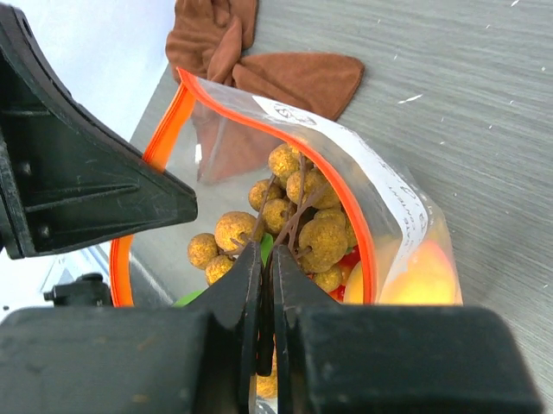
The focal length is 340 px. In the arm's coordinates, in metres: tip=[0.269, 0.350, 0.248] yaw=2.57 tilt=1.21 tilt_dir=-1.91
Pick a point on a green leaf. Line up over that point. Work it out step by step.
Green leaf: at (268, 237)
Spot straight below the gripper: (391, 281)
Offset right in the image: about -0.016 m
Offset up in the image: about 0.012 m
Image right, in the arm's axes = (cos(yaw), sin(yaw)) = (cos(2.57), sin(2.57)) = (-0.841, 0.541)
Image up, in the arm's axes = (-sin(yaw), cos(yaw)) = (-0.541, -0.841)
Move = offset right * image right + offset up * image up = -0.016 * (-0.841, 0.541) + 0.012 * (-0.541, -0.841) = (0.007, -0.019) m
Target = tip + move = (0.269, 0.350) + (0.007, -0.019) = (0.276, 0.331) m
Length of the move = sqrt(0.007^2 + (-0.019)^2) = 0.02025 m
Lined up already (within 0.02 m)? 0.02025 >= 0.02, so no
